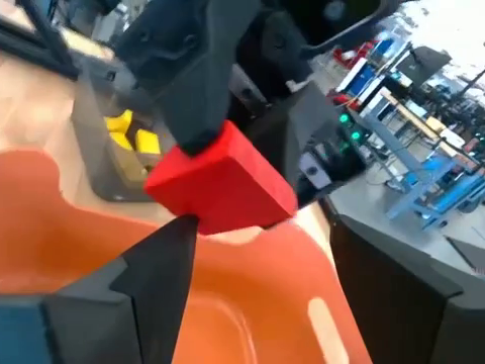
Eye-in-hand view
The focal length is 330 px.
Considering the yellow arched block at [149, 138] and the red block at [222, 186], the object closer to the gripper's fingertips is the red block.
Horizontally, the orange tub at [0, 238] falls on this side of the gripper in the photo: left
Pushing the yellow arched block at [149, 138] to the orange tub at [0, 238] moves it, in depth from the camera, closer
